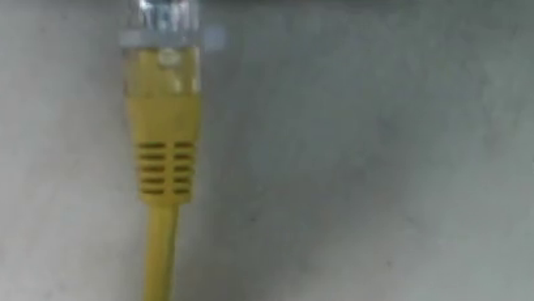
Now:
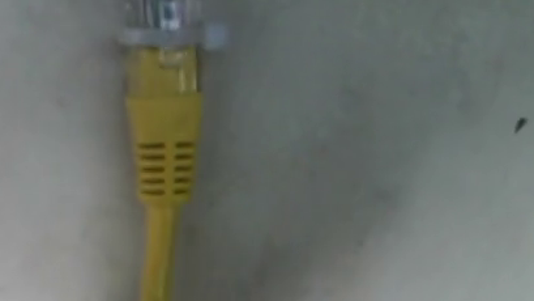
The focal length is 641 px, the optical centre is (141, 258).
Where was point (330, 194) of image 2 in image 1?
[361, 216]
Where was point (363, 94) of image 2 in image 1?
[394, 128]
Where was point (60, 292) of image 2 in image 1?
[112, 294]
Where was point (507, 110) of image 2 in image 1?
[526, 147]
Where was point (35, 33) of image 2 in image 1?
[104, 65]
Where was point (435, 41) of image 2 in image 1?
[460, 83]
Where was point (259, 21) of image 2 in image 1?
[302, 60]
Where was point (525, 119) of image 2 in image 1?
out of view
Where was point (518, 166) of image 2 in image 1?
out of view
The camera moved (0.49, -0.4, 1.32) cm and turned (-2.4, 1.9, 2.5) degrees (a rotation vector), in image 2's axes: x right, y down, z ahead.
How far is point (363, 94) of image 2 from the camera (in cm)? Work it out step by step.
Match in image 1: (394, 128)
Lens distortion: small
Without the rotation = (394, 128) rotated by (2.4, -1.9, -2.5) degrees = (366, 91)
Shift in x = 366 - 363 = 3 px, too small to triangulate
Depth by eye: about 11.6 cm
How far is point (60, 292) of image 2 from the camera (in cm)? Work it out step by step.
Match in image 1: (112, 294)
Lens distortion: small
Without the rotation = (112, 294) rotated by (2.4, -1.9, -2.5) degrees = (92, 269)
Shift in x = 92 - 60 = 32 px
Pixels from centre = 92 - 141 = -49 px
Depth = (focal length * move right - pixels from centre * move ahead) / shift = (641 * 0.49 - (-49) * 1.32) / 32 = (314.09 - (-64.68)) / 32 = 378.77 / 32 = 11.8 cm
